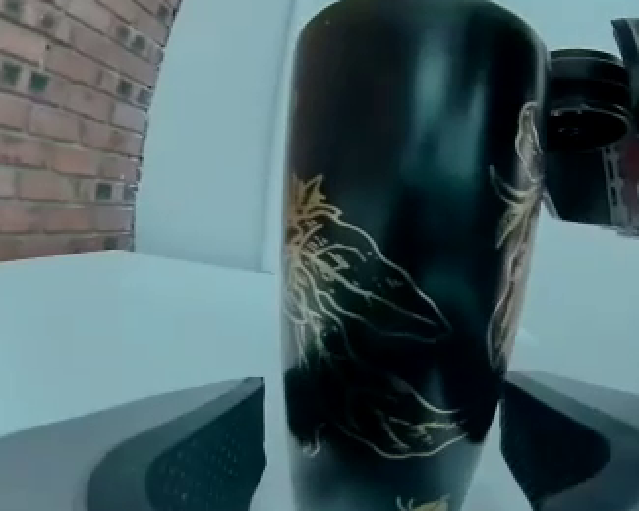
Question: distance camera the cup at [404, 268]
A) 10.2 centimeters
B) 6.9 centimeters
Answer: B

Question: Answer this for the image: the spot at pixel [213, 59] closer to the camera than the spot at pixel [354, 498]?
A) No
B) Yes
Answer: A

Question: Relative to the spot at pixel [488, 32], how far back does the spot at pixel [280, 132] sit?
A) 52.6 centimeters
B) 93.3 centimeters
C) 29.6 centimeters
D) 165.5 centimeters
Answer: A

